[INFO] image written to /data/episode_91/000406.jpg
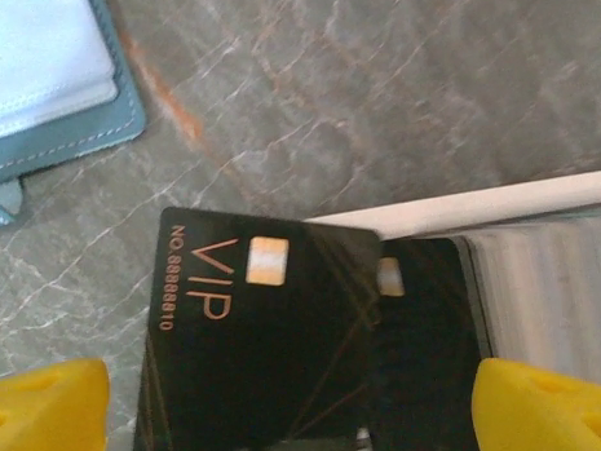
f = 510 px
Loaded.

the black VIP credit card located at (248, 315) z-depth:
12.1 cm
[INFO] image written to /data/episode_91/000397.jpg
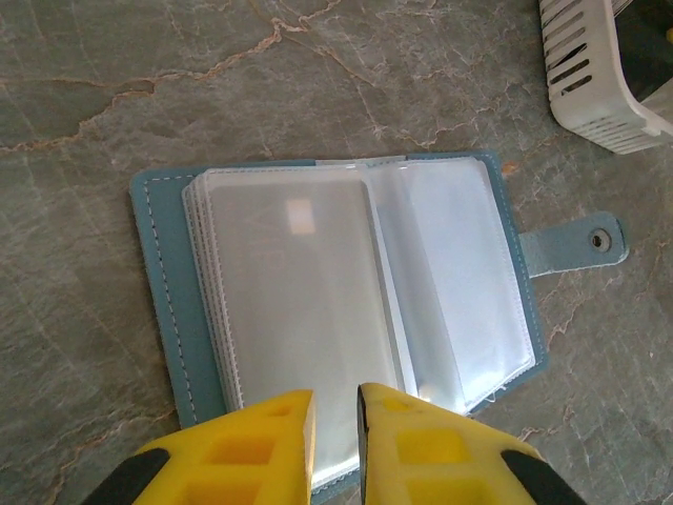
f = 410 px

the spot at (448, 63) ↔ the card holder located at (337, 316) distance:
14.2 cm
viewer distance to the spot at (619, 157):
27.6 cm
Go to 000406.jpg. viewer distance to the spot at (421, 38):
17.2 cm
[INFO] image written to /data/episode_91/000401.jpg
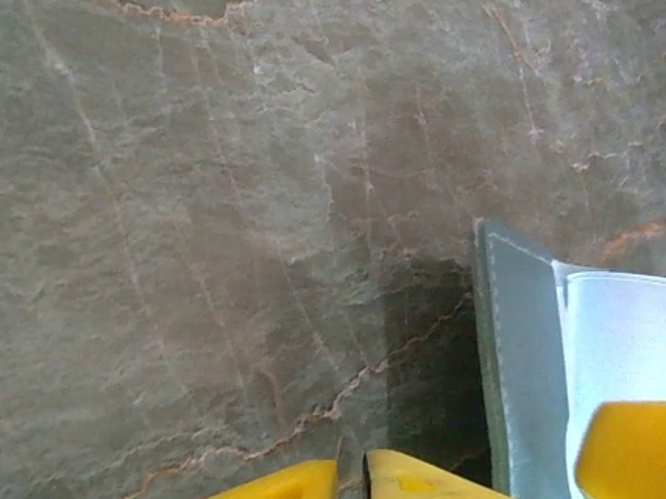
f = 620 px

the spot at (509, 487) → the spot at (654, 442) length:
2.6 cm
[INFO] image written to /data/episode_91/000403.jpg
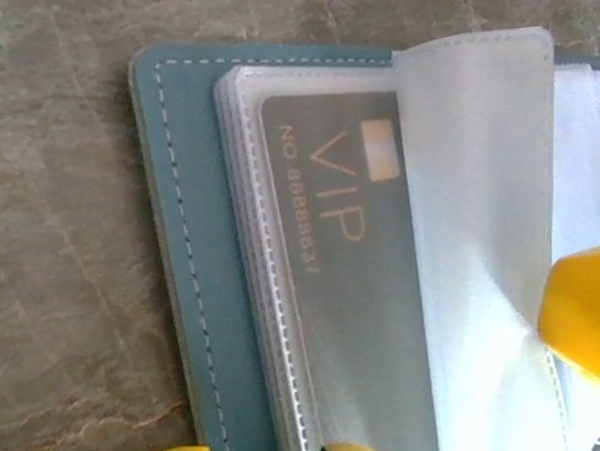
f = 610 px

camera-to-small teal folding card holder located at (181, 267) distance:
9.2 cm
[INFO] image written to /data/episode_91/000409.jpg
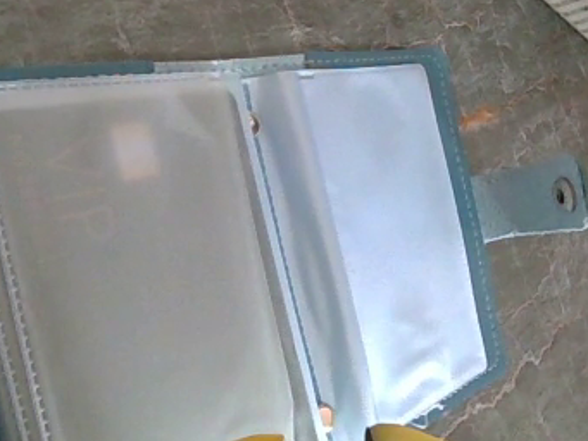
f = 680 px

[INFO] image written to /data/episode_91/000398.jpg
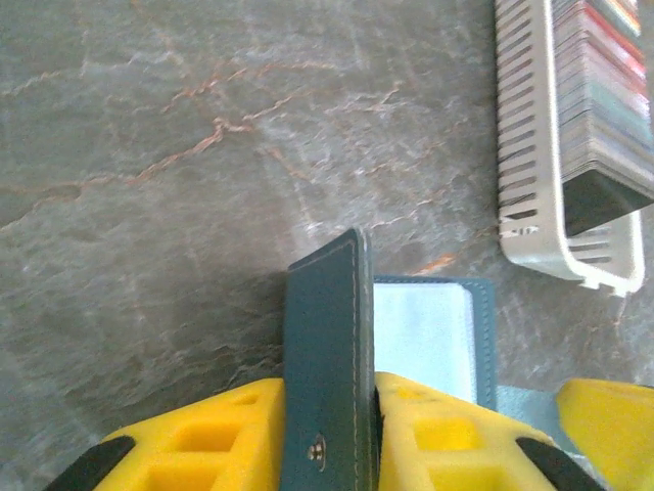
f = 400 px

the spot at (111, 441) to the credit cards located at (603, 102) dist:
26.9 cm
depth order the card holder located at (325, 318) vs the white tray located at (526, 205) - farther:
The white tray
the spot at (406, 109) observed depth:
21.3 cm
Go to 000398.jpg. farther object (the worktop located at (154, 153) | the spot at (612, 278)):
The spot at (612, 278)
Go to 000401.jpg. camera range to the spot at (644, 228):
22.4 cm
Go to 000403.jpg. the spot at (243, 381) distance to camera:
9.6 cm
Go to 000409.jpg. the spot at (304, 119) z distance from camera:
16.1 cm
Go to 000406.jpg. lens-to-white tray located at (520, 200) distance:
13.5 cm
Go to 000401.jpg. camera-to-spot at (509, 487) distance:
10.5 cm
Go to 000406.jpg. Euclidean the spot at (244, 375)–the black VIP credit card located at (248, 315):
1.4 cm
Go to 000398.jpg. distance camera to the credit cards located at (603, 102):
22.0 cm
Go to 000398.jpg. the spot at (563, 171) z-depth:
21.3 cm
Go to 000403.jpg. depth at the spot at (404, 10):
14.3 cm
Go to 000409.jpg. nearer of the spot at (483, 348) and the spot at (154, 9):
The spot at (154, 9)
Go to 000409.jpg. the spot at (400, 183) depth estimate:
18.4 cm
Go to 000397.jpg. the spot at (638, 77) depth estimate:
24.1 cm
